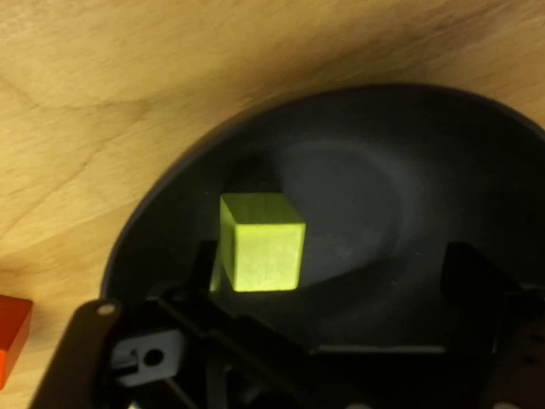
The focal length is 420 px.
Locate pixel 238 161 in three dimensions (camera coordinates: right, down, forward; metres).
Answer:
(-0.014, -0.018, 0.175)

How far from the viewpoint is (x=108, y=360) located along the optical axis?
8.9 centimetres

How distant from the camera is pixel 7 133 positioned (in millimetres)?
164

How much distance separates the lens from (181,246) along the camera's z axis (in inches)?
6.75

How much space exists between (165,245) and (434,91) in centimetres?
10.6

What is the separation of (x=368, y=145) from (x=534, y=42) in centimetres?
7.8

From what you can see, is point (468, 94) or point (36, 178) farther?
point (36, 178)

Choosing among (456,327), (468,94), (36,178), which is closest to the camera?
(468,94)

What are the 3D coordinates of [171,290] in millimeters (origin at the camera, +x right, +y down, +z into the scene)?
(-28, 24, 115)

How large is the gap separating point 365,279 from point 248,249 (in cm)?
8.1

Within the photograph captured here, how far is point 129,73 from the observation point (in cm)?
15.9

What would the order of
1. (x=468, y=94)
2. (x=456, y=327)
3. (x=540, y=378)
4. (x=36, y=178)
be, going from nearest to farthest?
(x=540, y=378) → (x=468, y=94) → (x=36, y=178) → (x=456, y=327)

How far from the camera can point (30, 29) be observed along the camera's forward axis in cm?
14.7

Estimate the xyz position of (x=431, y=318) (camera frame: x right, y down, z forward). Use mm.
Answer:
(78, 56, 209)

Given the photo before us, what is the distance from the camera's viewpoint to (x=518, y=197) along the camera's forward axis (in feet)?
0.514

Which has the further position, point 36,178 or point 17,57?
point 36,178

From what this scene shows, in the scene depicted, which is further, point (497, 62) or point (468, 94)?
point (497, 62)

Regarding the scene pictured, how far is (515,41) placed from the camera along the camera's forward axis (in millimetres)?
175

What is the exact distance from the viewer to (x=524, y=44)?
0.577ft

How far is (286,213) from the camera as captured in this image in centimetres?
17.3

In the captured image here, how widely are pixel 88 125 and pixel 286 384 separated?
5.35 inches

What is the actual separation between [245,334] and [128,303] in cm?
6.5

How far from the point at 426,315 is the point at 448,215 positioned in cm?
5.3
